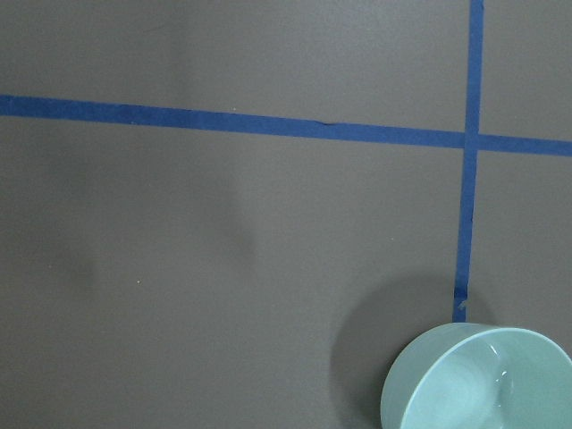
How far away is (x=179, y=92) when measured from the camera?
221 millimetres

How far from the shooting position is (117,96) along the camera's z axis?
0.705ft

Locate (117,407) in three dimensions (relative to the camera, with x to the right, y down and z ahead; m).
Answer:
(-0.093, 0.105, 0.227)

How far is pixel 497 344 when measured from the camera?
0.260 meters

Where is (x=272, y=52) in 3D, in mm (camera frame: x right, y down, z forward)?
(-8, -91, 229)

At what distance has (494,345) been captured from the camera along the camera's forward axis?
26.2 centimetres

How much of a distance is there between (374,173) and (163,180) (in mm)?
121

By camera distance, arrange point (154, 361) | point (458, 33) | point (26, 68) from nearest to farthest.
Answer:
point (26, 68) < point (154, 361) < point (458, 33)

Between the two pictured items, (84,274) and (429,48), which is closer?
(84,274)

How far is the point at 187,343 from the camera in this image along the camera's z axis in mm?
233

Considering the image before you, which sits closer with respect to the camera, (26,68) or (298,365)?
(26,68)

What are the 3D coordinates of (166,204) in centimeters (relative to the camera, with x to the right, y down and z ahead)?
(-6.5, -0.7, 22.5)

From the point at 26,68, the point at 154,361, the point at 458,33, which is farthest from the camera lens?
the point at 458,33

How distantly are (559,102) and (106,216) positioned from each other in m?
0.289

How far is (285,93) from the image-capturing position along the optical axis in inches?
9.16

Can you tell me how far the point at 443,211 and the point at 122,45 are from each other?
0.678 ft

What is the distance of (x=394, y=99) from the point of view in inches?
9.70

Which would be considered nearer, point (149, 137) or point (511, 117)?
point (149, 137)

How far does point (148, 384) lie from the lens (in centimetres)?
23.0

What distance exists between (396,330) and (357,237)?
6.5 cm

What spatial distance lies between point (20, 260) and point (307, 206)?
15.4cm

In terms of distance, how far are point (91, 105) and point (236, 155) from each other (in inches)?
3.06

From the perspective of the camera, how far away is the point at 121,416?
228 millimetres
